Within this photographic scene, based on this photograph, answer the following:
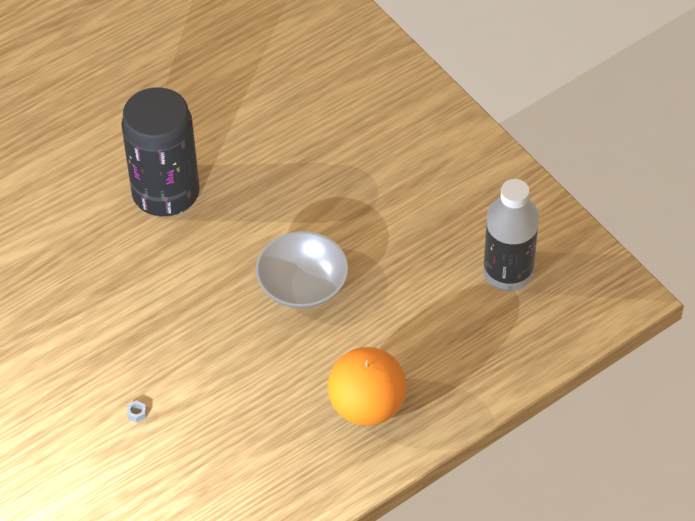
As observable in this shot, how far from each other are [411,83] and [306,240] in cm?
27.8

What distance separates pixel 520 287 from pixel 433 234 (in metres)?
0.122

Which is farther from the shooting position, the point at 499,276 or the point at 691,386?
the point at 691,386

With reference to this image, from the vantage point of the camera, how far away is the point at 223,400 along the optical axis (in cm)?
234.6

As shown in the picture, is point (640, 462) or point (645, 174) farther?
point (645, 174)

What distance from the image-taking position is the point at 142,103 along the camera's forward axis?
7.878 ft

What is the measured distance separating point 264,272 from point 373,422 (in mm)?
239

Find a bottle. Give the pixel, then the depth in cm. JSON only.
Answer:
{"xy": [511, 238], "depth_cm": 234.6}

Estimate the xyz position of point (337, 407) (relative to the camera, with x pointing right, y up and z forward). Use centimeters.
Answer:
(-1.0, -15.4, 229.0)

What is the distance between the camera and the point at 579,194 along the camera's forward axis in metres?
3.312

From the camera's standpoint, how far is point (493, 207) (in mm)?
2350

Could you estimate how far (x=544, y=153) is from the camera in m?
3.359

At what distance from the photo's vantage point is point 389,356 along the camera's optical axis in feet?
7.543

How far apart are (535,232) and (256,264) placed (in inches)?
12.26

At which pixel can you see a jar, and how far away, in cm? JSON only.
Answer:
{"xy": [160, 151], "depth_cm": 239.0}

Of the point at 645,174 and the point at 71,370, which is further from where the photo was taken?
the point at 645,174

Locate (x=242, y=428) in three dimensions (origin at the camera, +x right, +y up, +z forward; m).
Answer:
(-0.112, -0.180, 2.325)

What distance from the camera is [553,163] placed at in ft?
10.983

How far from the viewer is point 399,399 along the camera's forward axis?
2288mm
